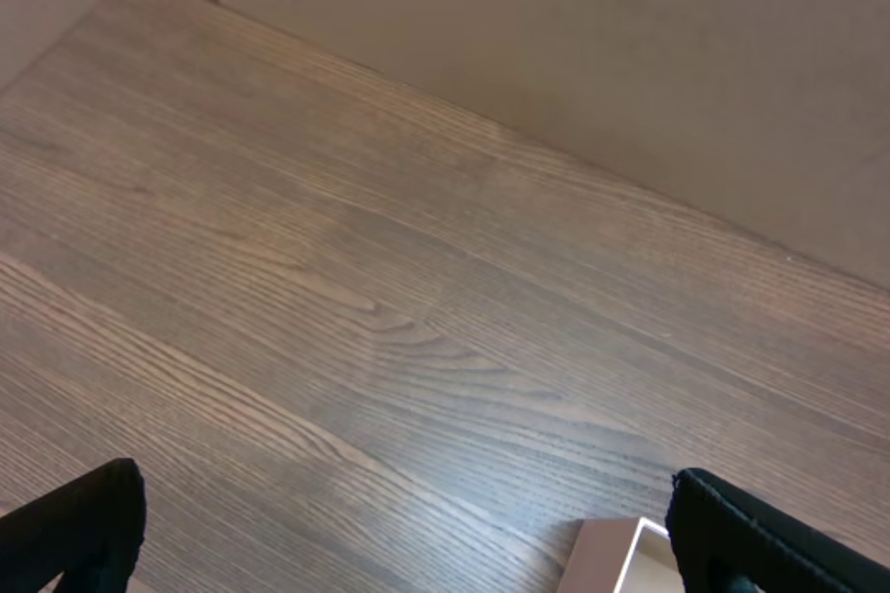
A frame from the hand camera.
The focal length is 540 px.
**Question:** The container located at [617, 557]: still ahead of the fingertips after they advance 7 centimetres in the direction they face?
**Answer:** Yes.

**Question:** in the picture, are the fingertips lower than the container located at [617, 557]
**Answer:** No.

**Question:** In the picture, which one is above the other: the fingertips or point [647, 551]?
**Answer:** The fingertips.

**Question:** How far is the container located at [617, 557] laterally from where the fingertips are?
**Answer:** 13 centimetres to the right.

